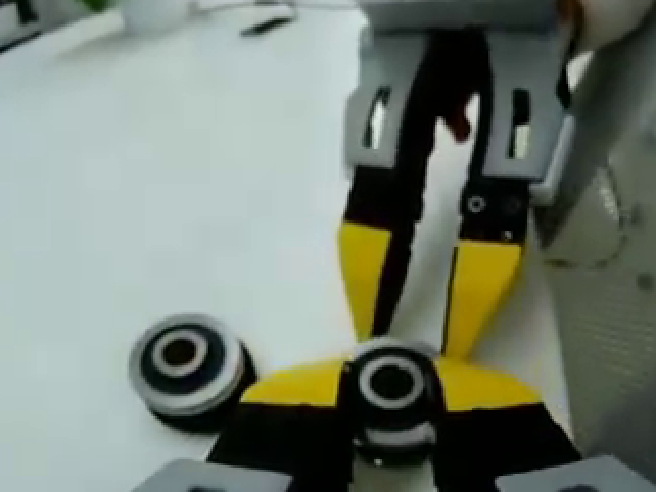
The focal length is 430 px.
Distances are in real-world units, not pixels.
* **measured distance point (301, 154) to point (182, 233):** 10.0 centimetres
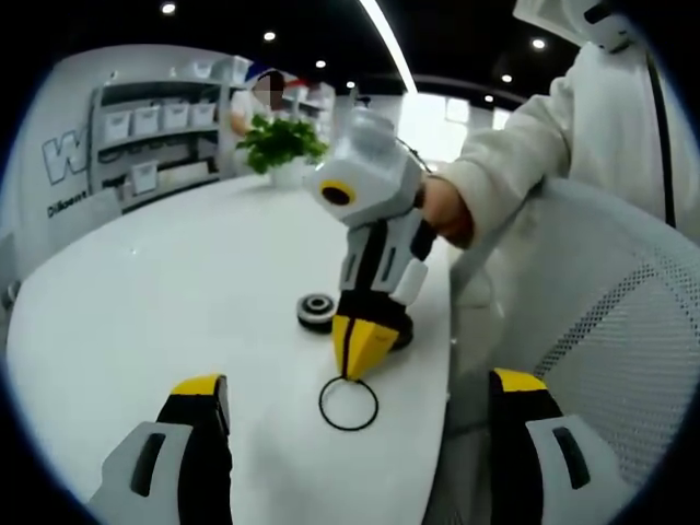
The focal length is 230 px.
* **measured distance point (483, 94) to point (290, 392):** 552.5 centimetres
